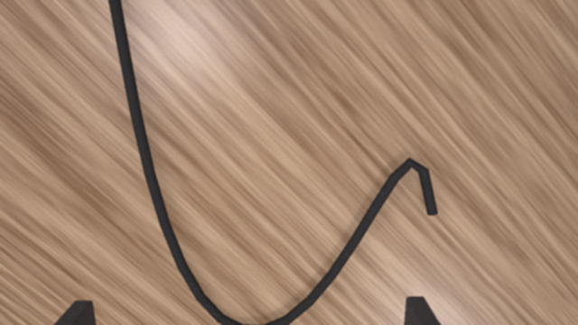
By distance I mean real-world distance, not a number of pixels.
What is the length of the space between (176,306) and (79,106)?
9.0 centimetres

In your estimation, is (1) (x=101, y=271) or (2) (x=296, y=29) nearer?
(2) (x=296, y=29)

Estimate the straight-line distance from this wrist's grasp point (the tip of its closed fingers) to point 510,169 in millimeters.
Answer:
113

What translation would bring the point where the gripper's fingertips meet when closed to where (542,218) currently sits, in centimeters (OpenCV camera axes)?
(11.3, -2.0, 4.7)

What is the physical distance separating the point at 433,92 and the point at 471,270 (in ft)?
0.251

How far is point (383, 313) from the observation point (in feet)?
0.531

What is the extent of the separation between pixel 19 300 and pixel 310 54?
0.520 feet

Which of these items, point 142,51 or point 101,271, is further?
point 101,271

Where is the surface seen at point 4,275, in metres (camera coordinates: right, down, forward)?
(-0.119, 0.047, 0.157)

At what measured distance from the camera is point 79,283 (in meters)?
0.158

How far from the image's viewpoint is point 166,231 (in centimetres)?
14.8

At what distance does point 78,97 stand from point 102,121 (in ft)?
0.039

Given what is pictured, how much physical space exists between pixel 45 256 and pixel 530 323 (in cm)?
20.8

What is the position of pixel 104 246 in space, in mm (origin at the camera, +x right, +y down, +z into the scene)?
(-76, 35, 154)

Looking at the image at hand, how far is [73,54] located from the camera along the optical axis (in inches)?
5.38

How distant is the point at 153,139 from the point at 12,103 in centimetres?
5.4

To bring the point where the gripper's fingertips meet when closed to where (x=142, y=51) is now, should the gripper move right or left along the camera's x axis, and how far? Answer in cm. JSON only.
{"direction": "left", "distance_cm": 4.3}

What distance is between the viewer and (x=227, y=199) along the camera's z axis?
15.0cm

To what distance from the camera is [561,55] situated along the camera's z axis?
0.450 feet

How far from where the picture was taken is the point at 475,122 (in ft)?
0.468

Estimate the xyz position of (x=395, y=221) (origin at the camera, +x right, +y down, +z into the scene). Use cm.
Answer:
(4.3, 2.4, 15.2)

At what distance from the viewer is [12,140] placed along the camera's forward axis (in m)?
0.144

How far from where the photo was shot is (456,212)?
0.151m
